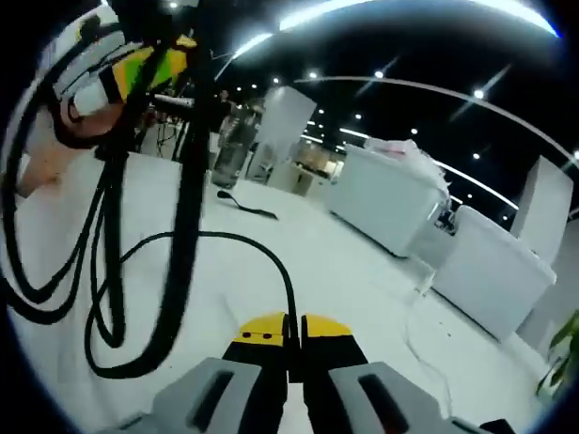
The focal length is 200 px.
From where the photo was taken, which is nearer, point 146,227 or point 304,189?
point 146,227

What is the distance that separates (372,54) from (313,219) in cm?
319.5

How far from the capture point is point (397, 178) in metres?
0.567

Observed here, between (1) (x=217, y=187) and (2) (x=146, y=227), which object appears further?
(1) (x=217, y=187)

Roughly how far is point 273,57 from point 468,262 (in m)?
4.730

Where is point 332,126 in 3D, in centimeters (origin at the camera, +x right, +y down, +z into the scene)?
(111.1, -242.1, 481.7)

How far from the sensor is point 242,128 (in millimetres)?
428

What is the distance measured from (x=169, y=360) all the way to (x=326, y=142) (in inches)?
211.62

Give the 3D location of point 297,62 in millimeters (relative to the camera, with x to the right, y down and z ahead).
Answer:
(112, -3250, 3248)

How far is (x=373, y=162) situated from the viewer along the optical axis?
63.8cm

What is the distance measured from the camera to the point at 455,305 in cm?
36.5

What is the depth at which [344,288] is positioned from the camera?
0.275 metres

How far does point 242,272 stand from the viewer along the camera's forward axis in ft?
0.709

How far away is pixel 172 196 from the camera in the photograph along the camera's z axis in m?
0.306

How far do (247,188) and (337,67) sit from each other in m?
3.723

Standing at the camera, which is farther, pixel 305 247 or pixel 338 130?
pixel 338 130

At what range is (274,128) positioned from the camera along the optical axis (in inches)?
179.87
